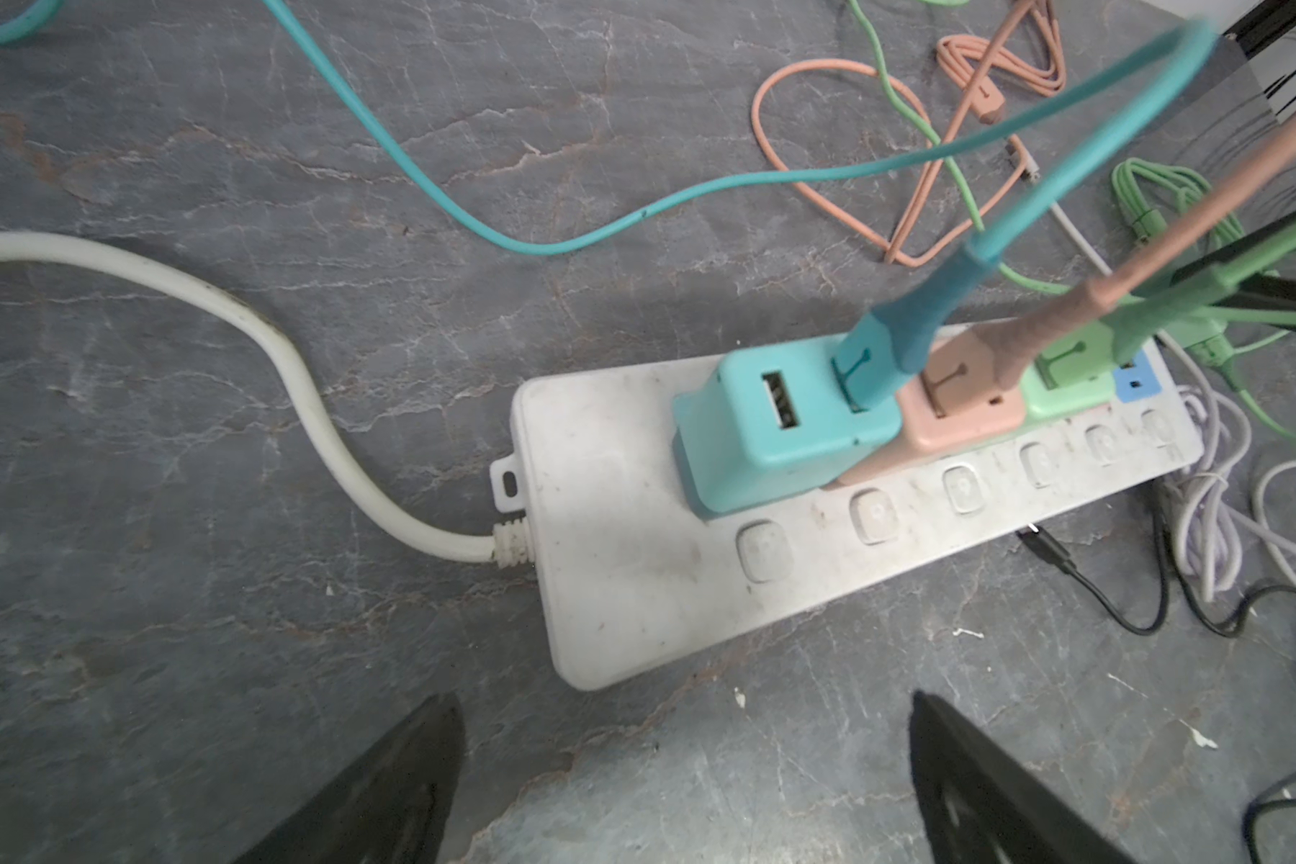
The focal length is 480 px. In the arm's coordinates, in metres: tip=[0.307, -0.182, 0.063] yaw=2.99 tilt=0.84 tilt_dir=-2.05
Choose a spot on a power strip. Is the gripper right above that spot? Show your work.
Power strip: at (621, 585)
Where the gripper would land: (645, 686)
Offset right in the picture ≈ -0.008 m
Offset up in the picture ≈ 0.023 m
Picture right, in the arm's axes = (cos(yaw), sin(yaw)) = (cos(2.99), sin(2.99)) = (-0.989, 0.151)
Picture up, in the arm's axes = (-sin(yaw), cos(yaw)) = (-0.151, -0.989)
Move = offset right × picture right + offset up × picture up = -0.008 × (-0.989, 0.151) + 0.023 × (-0.151, -0.989) = (0.004, -0.024) m
Goal = tip + move = (0.307, -0.182) + (0.004, -0.024) = (0.311, -0.206) m
Distance to move = √(0.004² + (-0.024)²) = 0.024 m
Lined up (within 0.02 m)? 0.024 ≥ 0.02, so no
